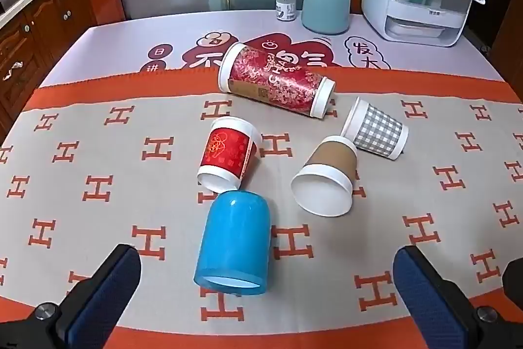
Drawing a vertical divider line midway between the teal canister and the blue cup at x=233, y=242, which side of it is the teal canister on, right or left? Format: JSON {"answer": "right"}
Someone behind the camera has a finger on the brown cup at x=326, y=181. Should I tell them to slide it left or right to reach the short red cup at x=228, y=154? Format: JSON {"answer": "left"}
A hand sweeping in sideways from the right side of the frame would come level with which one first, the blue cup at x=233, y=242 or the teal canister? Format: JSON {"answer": "the teal canister"}
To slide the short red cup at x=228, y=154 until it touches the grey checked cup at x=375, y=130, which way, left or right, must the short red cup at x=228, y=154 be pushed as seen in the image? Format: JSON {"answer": "right"}
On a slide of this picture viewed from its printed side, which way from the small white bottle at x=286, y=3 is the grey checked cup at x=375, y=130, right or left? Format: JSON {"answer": "right"}
